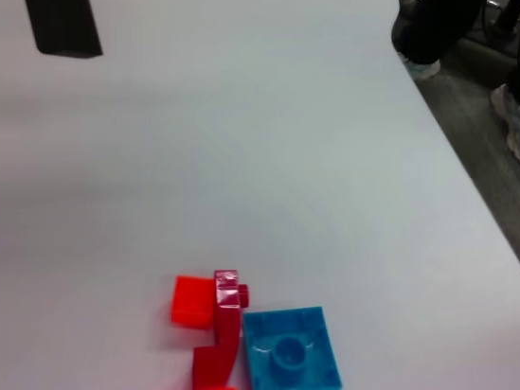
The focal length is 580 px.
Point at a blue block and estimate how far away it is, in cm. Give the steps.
Location: (289, 351)
Edges: (247, 355), (330, 348)
Size in the image = √((330 - 247)² + (355 - 348)²) = 83 px
Real size ≈ 3.1 cm
Depth = focal length · real size / size in the image = 580 · 3.1 / 83 = 21.7 cm
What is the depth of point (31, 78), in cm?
31.0
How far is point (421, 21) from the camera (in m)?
1.38
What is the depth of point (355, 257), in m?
0.25
